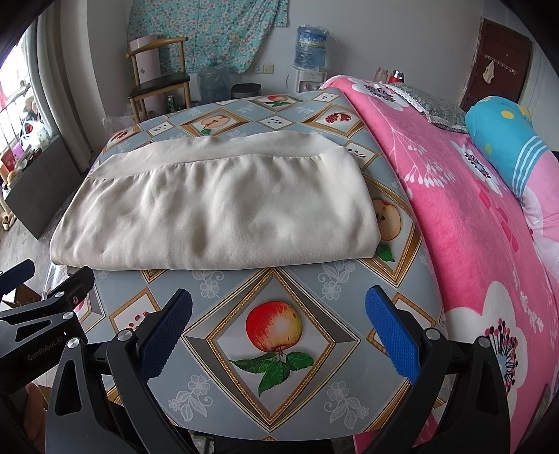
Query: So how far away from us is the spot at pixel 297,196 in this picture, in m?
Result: 0.279 m
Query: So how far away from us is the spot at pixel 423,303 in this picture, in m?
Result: 0.205 m
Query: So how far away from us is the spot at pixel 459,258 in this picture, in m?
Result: 0.233 m
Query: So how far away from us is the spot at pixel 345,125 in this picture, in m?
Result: 0.426 m
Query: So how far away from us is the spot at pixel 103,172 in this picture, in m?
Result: 0.308 m
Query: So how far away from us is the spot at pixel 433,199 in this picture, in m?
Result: 0.303 m
